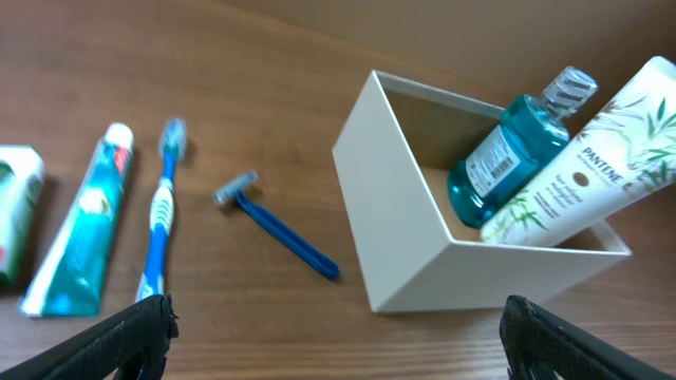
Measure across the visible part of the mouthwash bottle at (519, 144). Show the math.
Actual size ≈ 17.6 cm
Endpoints: (457, 214), (584, 73)
Size in pixels = sqrt((584 - 457)^2 + (214 - 73)^2) = 190 px
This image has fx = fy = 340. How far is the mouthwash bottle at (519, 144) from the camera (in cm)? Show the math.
Depth = focal length * actual size / size in pixels = 340 * 17.6 / 190 = 31.5 cm
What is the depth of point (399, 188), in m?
0.246
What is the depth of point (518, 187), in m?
0.340
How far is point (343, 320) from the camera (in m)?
0.252
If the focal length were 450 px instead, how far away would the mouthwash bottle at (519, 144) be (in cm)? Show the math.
Depth = focal length * actual size / size in pixels = 450 * 17.6 / 190 = 41.7 cm
